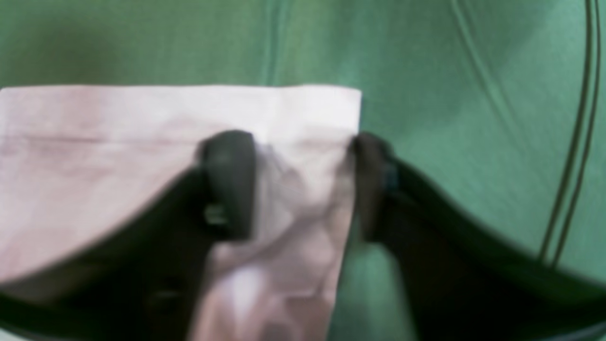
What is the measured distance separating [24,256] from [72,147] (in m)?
0.06

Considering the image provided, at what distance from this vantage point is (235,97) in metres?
0.13

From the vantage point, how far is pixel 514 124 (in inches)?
4.56

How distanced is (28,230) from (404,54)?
206 mm

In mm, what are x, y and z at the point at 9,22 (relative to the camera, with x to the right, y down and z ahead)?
(-151, -76, 128)

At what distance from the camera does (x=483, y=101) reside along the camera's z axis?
11.7 cm

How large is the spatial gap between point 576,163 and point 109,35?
0.23m

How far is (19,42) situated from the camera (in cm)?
12.9

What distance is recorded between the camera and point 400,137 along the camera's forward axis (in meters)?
0.12

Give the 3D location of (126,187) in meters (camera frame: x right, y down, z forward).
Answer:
(-0.083, 0.008, 0.121)

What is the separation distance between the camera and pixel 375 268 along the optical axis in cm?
11.7

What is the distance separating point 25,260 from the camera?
129 millimetres

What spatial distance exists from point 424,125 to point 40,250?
0.20m

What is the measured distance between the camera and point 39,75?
13.1 cm

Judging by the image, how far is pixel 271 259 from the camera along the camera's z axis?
11.1 cm

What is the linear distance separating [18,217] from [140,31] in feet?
0.38

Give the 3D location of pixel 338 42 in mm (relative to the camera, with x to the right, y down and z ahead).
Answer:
(16, -61, 123)

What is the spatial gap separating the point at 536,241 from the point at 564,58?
0.08m
